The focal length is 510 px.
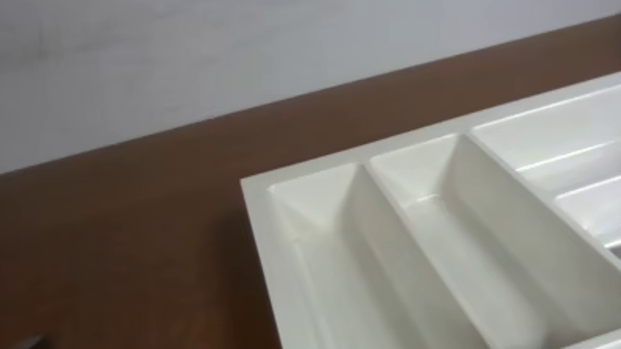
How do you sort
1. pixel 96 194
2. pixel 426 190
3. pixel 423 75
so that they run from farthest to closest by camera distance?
pixel 423 75 → pixel 96 194 → pixel 426 190

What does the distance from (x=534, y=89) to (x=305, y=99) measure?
251 millimetres

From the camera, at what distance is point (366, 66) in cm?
62.9

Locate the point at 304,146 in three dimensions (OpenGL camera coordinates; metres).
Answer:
(-0.006, 0.028, -0.513)

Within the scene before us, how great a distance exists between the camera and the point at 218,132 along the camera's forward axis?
0.579m

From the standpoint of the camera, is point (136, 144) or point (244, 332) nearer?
point (244, 332)

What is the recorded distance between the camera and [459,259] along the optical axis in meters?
0.341

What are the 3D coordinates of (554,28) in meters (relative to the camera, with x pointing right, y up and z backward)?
(0.314, 0.187, -0.658)

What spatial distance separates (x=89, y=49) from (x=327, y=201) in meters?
0.339

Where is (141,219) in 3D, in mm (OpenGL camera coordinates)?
(-150, -41, -452)

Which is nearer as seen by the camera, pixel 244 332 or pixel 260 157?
pixel 244 332

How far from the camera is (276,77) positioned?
61.1 centimetres

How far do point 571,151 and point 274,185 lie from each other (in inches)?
9.69

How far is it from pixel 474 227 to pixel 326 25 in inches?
12.98

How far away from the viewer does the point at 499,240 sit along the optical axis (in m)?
0.343

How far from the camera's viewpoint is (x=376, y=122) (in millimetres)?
528

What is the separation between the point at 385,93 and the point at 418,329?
34.3 cm

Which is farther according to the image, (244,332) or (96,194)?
(96,194)

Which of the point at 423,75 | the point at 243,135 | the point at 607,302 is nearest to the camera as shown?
the point at 607,302

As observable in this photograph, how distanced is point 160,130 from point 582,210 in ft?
1.517

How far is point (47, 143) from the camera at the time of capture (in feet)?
1.923

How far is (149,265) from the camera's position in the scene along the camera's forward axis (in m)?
0.395

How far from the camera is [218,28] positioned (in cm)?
57.3
